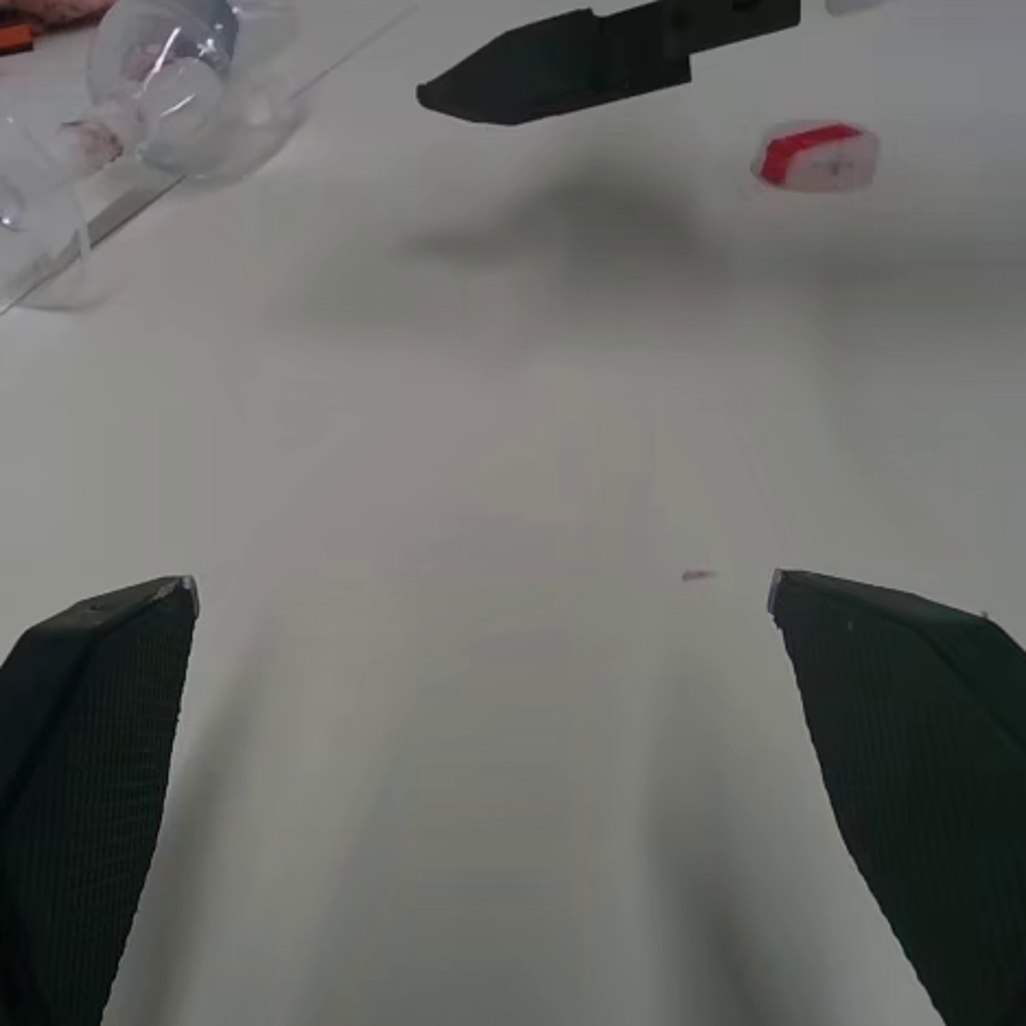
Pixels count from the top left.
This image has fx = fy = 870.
Q1. Measure the small red cap for me, longest side.
A1. 42mm

